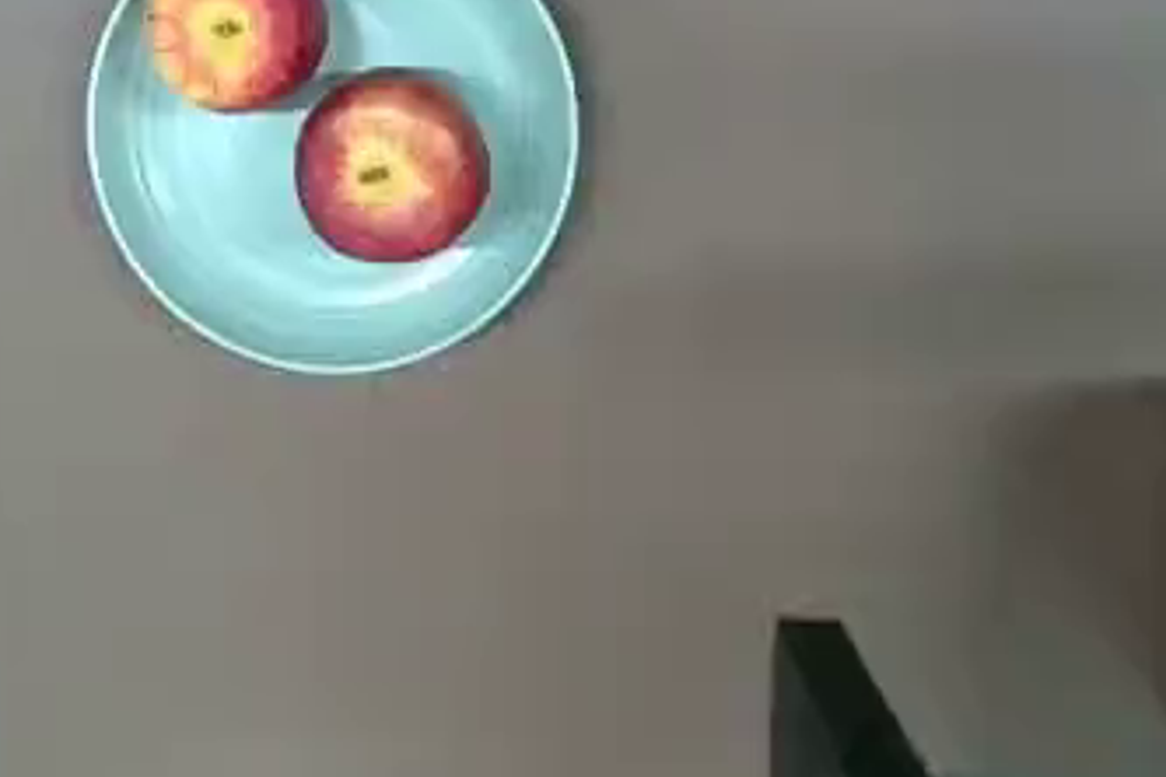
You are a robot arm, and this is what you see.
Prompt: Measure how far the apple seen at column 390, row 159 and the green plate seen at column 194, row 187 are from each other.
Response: around 10.5 cm

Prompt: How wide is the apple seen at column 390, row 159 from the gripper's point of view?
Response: around 7.3 cm

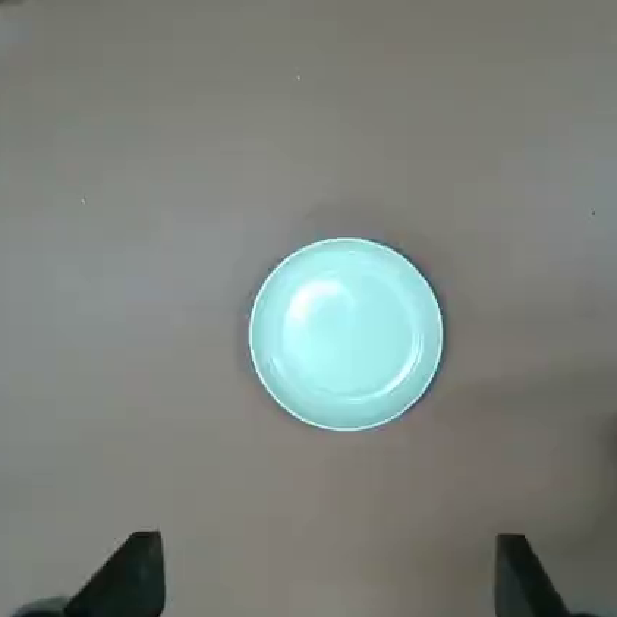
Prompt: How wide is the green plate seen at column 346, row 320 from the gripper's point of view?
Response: around 20.0 cm

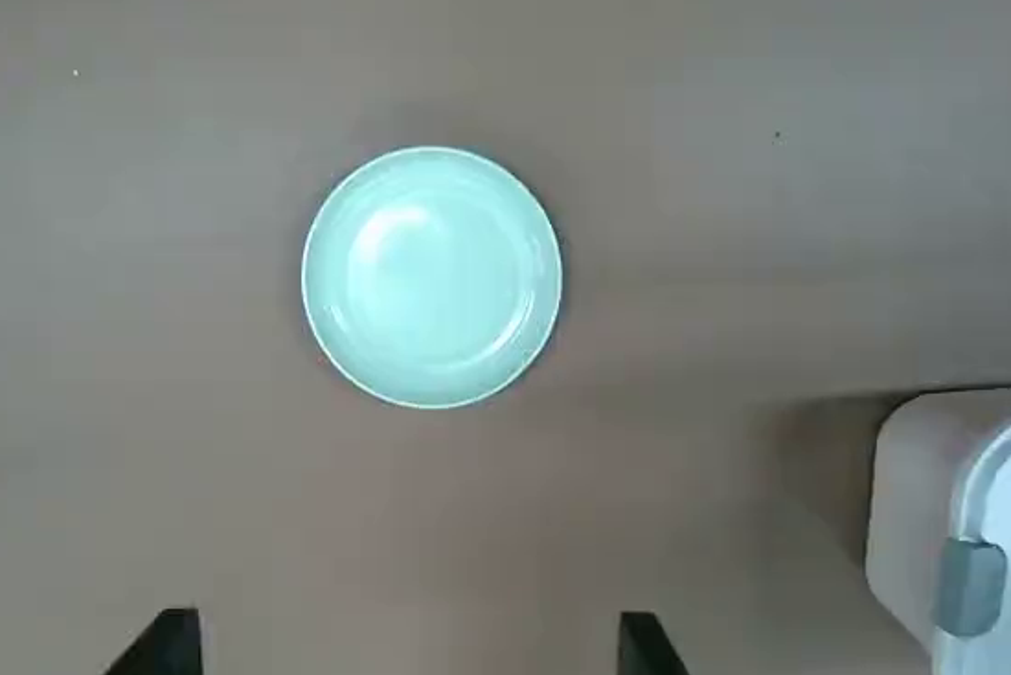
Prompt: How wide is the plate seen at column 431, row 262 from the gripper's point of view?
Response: around 20.0 cm

